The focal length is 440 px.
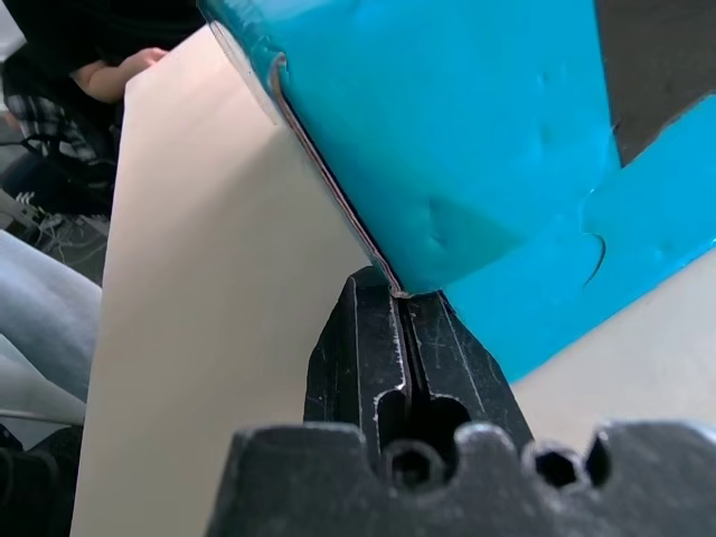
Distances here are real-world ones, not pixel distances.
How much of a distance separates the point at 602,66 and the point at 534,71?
11 millimetres

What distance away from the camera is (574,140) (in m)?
0.065

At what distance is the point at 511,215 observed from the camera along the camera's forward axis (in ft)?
0.216

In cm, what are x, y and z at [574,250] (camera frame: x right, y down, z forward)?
(4.8, -0.4, 9.4)

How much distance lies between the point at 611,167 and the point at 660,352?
2.15 inches

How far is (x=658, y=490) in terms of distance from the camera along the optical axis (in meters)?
0.045

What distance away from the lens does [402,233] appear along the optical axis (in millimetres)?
63

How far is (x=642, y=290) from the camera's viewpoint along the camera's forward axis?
4.18 inches

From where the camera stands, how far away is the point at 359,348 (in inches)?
2.48

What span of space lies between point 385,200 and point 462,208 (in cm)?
1.2

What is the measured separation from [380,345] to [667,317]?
0.081 meters

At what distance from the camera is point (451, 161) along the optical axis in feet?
0.199

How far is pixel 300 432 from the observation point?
0.174ft

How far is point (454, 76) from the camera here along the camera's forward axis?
0.057 m

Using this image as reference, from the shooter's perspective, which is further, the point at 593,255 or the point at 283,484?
the point at 593,255

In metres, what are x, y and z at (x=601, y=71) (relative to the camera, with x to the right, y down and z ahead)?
(0.036, -0.028, 0.062)

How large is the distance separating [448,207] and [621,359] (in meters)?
0.071

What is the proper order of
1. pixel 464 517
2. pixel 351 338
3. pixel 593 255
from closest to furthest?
pixel 464 517, pixel 351 338, pixel 593 255

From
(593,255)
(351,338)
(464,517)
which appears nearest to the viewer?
(464,517)

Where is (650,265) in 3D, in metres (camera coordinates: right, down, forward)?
(0.071, -0.001, 0.103)

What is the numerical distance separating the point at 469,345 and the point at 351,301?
1.9cm

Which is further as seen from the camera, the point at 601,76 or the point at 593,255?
the point at 593,255

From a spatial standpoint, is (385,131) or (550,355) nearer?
(385,131)
